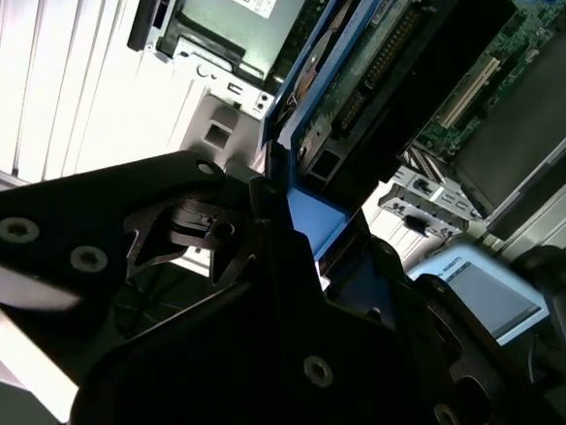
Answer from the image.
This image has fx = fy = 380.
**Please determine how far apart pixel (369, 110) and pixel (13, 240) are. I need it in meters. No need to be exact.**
~0.10 m

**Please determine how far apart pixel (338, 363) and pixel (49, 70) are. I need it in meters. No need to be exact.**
~0.52 m

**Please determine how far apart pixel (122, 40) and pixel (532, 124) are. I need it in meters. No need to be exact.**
~0.44 m

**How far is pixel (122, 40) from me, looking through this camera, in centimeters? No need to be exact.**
~43 cm

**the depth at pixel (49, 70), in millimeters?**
~454 mm

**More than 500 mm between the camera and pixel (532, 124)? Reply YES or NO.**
NO

